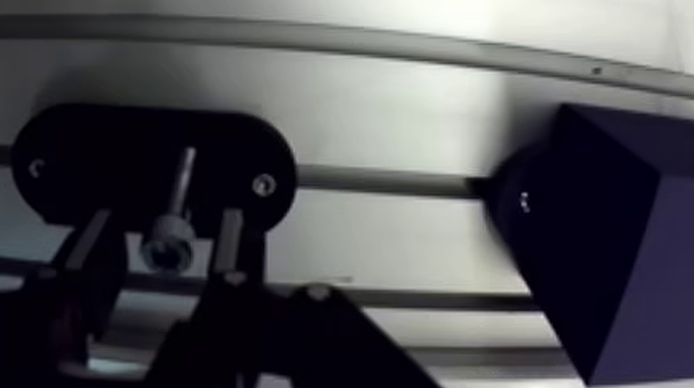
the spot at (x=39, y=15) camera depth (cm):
19.1
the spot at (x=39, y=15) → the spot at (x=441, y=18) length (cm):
14.1
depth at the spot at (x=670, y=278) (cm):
16.8
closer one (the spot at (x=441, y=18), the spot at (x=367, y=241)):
spot at (x=441, y=18)
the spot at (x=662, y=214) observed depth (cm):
15.8
